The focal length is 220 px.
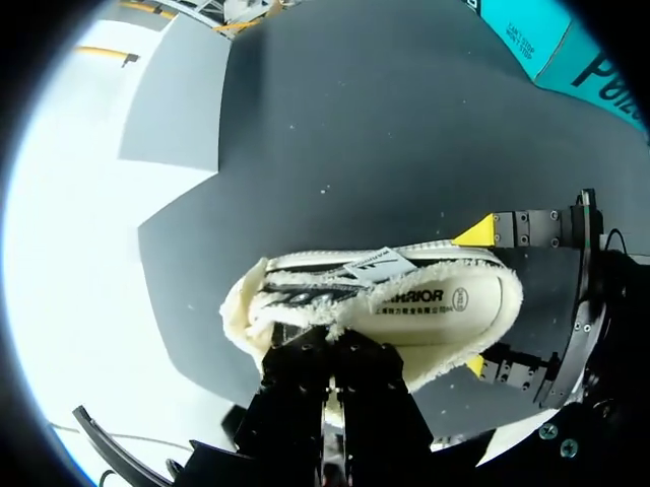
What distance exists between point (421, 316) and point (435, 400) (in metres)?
0.14

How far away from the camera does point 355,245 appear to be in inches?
7.18

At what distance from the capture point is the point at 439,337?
0.12m

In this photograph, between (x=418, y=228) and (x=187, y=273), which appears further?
(x=187, y=273)

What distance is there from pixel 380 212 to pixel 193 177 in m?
0.23

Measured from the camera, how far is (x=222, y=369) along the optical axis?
27.6 cm

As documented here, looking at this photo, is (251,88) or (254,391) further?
(254,391)

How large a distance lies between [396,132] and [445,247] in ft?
0.34

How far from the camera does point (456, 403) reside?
0.16 m

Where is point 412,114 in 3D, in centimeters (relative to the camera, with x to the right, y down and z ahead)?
(7.1, -11.7, 15.0)

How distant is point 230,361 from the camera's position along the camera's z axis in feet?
0.87

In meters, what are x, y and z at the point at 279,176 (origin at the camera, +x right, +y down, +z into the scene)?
(-0.050, -0.072, 0.199)

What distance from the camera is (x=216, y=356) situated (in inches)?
10.84

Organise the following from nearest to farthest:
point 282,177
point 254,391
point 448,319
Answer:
point 448,319 → point 282,177 → point 254,391

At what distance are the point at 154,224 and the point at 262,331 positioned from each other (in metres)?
0.34

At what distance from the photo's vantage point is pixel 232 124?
0.21 metres

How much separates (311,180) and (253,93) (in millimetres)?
148

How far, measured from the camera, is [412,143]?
155 millimetres

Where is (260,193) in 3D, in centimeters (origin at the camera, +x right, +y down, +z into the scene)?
(-7.2, -5.8, 20.9)

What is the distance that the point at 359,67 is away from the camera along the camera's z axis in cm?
15.7

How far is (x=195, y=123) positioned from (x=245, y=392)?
395 millimetres

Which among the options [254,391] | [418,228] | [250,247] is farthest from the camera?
[254,391]

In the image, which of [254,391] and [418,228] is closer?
[418,228]
